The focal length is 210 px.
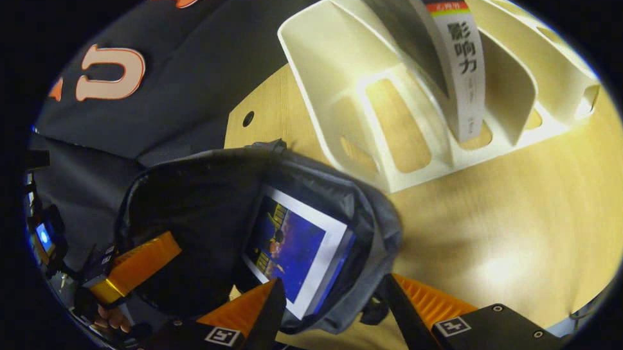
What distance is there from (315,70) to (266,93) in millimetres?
385

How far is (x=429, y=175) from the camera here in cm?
21.2

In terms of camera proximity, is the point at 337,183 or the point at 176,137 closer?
the point at 337,183

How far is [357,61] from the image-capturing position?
10.80 inches

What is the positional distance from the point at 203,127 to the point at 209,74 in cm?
31.9

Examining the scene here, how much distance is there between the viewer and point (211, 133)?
81.5 centimetres

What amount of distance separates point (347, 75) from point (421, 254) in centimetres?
31.0

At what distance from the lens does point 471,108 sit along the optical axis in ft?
0.427

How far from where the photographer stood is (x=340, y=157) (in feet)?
0.560

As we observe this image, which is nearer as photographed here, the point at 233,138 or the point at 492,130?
the point at 492,130

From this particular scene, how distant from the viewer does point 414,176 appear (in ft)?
0.735

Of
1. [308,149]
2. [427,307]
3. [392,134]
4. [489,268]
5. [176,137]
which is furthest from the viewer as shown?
[176,137]

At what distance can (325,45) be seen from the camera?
242mm

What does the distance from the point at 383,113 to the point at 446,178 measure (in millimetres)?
140

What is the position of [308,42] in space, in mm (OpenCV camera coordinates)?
(-8, -209, 229)

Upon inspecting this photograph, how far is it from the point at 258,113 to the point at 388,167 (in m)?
0.426

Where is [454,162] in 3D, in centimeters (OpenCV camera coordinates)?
(16.2, -2.1, 19.4)

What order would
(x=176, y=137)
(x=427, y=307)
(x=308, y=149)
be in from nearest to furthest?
(x=427, y=307) < (x=308, y=149) < (x=176, y=137)

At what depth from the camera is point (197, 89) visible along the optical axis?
1.751 ft

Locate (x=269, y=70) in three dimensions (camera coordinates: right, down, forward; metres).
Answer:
(-0.136, -0.375, 0.560)

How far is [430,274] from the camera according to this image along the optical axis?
0.176 meters

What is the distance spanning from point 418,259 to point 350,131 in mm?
181

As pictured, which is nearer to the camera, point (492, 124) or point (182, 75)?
point (492, 124)
